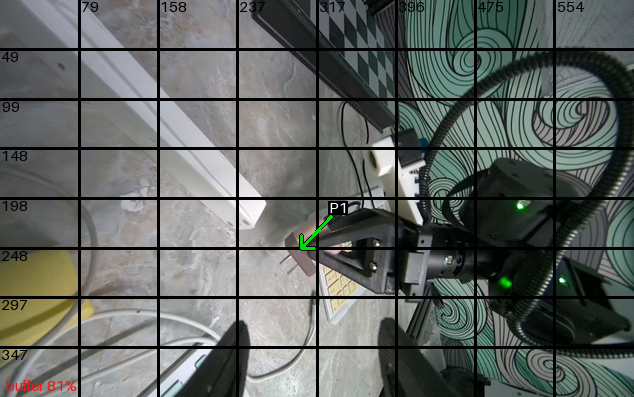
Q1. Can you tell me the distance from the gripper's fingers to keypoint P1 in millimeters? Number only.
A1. 112

